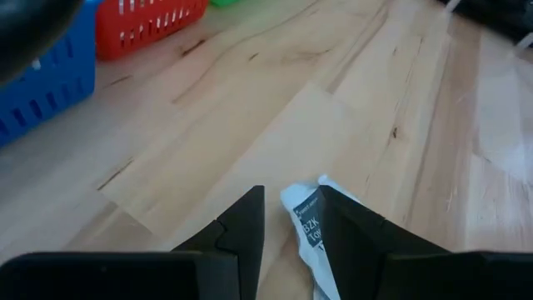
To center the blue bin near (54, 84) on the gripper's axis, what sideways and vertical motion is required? 10.6 centimeters to the left; 4.3 centimeters up
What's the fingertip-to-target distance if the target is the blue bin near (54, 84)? 11.7 centimeters
